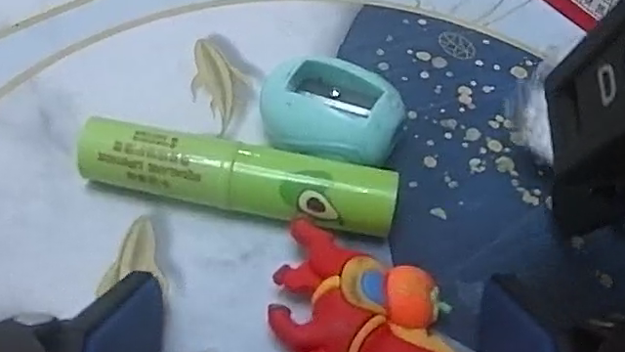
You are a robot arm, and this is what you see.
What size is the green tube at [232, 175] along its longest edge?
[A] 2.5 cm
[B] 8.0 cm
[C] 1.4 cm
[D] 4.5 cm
B
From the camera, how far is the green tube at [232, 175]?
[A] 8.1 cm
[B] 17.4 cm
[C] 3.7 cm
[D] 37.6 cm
B
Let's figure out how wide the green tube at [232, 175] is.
1.7 cm
